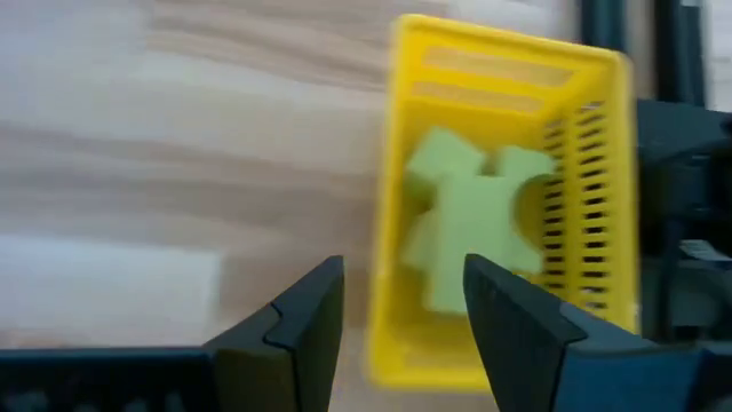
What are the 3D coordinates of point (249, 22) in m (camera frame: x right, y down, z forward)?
(-0.071, -0.106, 0.211)

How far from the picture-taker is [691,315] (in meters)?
0.197

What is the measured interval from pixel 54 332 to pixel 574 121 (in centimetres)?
28.0

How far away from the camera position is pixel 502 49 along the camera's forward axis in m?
0.173

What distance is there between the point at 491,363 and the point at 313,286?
45 mm

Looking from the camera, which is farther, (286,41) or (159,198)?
(286,41)

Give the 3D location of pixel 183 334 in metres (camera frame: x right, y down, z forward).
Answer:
(-0.094, 0.062, 0.182)

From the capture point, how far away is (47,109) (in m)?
0.187

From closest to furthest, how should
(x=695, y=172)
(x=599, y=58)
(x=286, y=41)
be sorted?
1. (x=695, y=172)
2. (x=599, y=58)
3. (x=286, y=41)

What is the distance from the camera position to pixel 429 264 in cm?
17.2

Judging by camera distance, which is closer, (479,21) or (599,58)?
(599,58)

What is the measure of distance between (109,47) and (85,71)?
0.70 inches

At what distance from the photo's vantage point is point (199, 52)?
203 millimetres

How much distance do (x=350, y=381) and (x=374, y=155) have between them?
121 millimetres

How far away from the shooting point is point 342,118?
0.211 m

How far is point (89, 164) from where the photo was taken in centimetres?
18.6

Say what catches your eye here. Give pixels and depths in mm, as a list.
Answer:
- yellow bin (502, 79): 193 mm

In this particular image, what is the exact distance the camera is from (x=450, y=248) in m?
0.168
